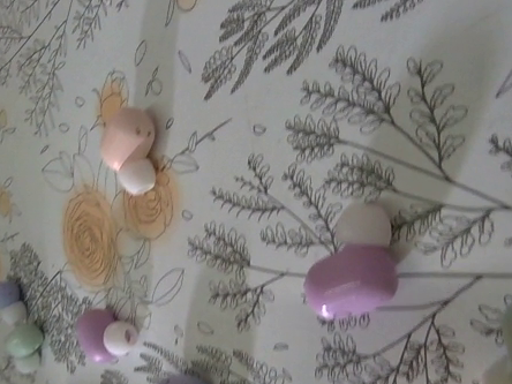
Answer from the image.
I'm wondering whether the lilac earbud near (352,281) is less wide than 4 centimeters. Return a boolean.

true

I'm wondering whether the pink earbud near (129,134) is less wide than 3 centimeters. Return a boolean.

true

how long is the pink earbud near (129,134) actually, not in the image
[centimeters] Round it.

I'd guess 3 centimeters.

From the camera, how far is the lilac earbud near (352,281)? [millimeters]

95 millimeters from the camera.

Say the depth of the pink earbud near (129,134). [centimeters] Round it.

I'd say 14 centimeters.

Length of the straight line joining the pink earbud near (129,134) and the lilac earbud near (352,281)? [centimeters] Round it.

I get 8 centimeters.

